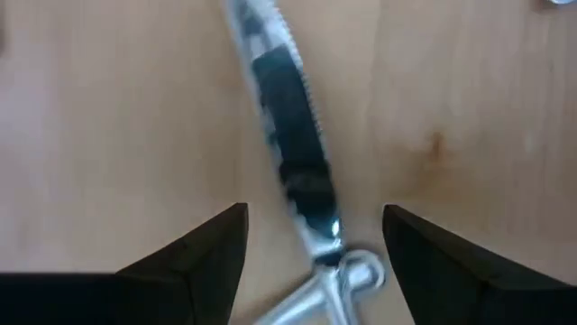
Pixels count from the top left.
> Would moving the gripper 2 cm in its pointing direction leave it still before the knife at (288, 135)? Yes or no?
no
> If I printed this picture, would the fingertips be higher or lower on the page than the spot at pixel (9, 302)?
higher
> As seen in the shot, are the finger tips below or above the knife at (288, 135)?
below
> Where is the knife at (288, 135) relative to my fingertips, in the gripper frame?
left: 10 mm, up: 28 mm, forward: 7 mm
